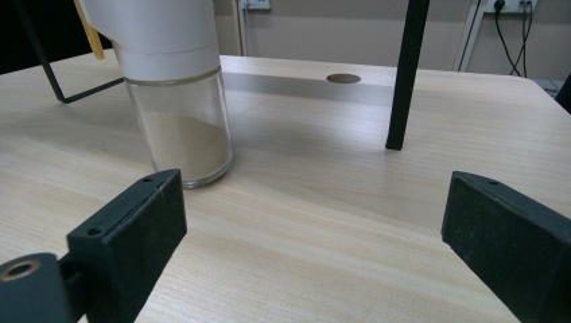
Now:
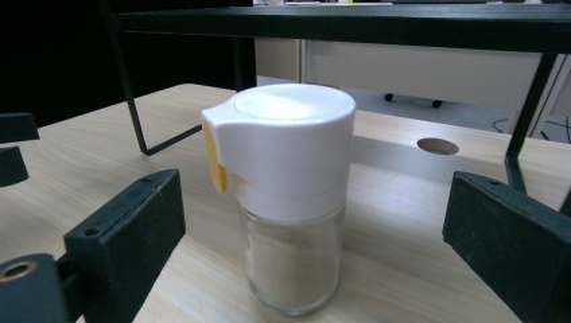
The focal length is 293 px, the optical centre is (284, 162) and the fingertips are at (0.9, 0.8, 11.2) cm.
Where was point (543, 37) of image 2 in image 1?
out of view
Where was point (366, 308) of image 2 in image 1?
[259, 180]
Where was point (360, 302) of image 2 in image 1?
[253, 176]
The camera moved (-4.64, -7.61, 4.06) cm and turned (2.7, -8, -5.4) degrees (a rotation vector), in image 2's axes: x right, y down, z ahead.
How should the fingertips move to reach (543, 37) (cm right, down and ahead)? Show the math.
Match in image 1: out of view, so can't triangulate
Depth ≈ 12.4 cm
Right of the camera = (x - centre x) · depth / focal length = (543 - 284) · 12.4 / 293 = 11.0 cm
Down from the camera = (y - centre y) · depth / focal length = (37 - 162) · 12.4 / 293 = -5.3 cm
Offset = (right, down, depth) - fingertips = (11.0, -5.3, 12.4) - (0.9, 0.8, 11.2) = (10.1, -6.1, 1.2) cm
Between the fingers? no
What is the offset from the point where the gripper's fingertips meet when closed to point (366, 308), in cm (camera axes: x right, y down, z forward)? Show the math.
Match in image 1: (259, 180)
Lens distortion: small
With the camera's turn undone = (259, 180) rotated by (-2.7, 8, 5.4) degrees = (298, 193)
Disparity in y = 193 - 308 = -115 px
Pixels from centre = 193 - 162 = 31 px
Depth = (focal length · move down - pixels from centre · move ahead) / disparity = (293 · (-7.61) - 31 · 4.06) / (-115) = (-2229.73 - 125.86) / (-115) = -2355.59 / (-115) = 20.5 cm
Right of the camera = (x - centre x) · depth / focal length = (366 - 284) · 20.5 / 293 = 5.7 cm
Down from the camera = (y - centre y) · depth / focal length = (308 - 162) · 20.5 / 293 = 10.2 cm
Offset = (right, down, depth) - fingertips = (5.7, 10.2, 20.5) - (0.9, 0.8, 11.2) = (4.8, 9.4, 9.3) cm
Between the fingers? no
